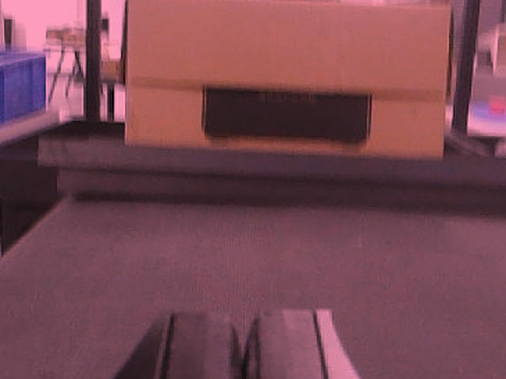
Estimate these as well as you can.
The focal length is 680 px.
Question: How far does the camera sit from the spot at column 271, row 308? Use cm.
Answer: 64.1 centimetres

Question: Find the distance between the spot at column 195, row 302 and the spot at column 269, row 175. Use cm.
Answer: 36.8 centimetres

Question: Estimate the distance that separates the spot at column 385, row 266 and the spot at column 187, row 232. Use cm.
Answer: 24.6 centimetres

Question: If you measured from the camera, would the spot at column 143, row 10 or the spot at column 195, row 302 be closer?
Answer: the spot at column 195, row 302

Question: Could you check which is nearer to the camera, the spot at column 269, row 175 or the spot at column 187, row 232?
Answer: the spot at column 187, row 232

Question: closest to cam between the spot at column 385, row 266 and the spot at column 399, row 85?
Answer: the spot at column 385, row 266

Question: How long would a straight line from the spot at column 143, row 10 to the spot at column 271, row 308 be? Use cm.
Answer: 51.0 centimetres

